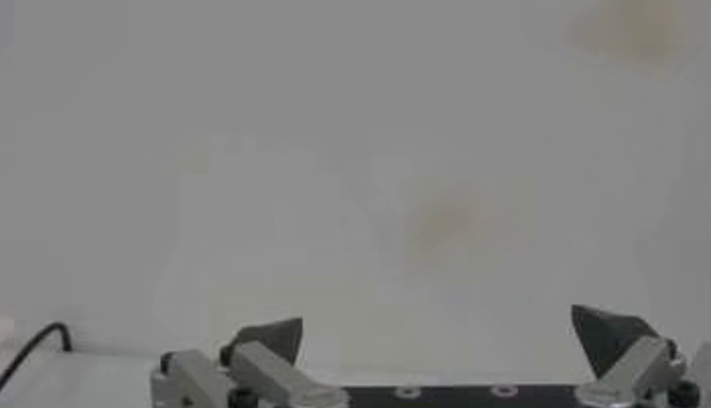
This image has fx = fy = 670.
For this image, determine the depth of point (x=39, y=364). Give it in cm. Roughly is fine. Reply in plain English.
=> Point (x=39, y=364) has a depth from the camera of 65cm.
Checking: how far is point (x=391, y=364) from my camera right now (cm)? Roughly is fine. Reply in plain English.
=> The z-distance from the camera to point (x=391, y=364) is 63cm.
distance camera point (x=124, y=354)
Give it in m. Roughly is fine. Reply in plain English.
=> In camera coordinates, point (x=124, y=354) has a depth of 0.66m.
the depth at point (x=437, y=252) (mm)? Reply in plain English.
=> Point (x=437, y=252) lies at roughly 588mm from the camera.
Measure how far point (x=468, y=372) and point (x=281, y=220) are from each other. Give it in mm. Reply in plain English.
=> A string stretched from point (x=468, y=372) to point (x=281, y=220) would measure 220mm.
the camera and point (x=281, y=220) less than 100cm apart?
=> Yes.
